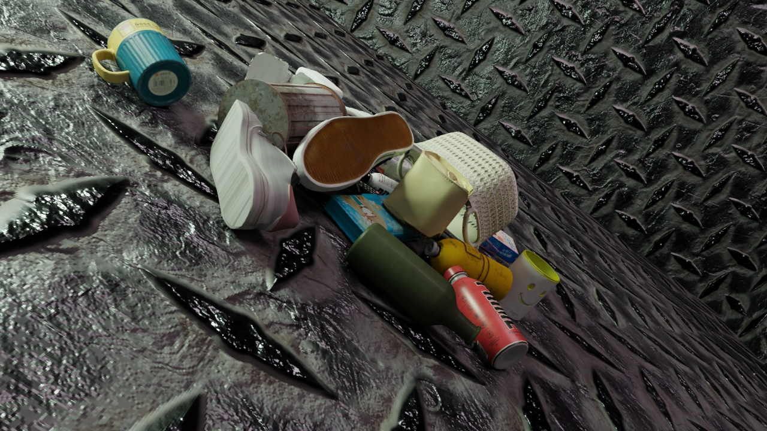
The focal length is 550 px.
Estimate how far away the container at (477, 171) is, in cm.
106.9
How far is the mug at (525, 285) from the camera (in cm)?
101.2
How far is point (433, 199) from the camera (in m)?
0.89
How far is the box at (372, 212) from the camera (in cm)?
93.4
